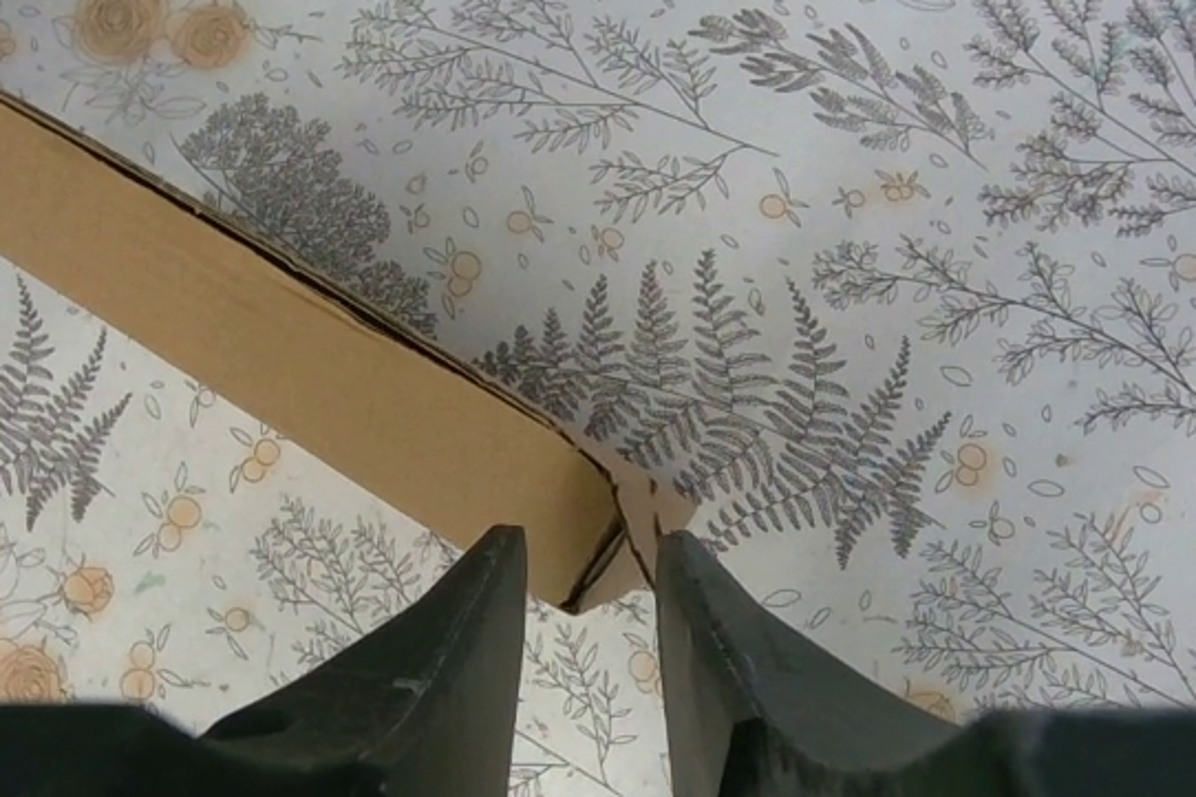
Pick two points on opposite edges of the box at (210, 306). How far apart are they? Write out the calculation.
Actual span ≈ 3.3 cm
Endpoints: (174, 365), (256, 234)
Span in the image = √((256 - 174)² + (365 - 234)²) = 155 px
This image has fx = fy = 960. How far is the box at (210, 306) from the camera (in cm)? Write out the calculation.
Depth = focal length · actual span / span in the image = 960 · 3.3 / 155 = 20.4 cm
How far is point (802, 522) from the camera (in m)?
0.310
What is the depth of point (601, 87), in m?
0.341
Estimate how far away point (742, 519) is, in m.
0.312
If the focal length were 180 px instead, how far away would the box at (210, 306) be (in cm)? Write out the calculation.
Depth = focal length · actual span / span in the image = 180 · 3.3 / 155 = 3.8 cm
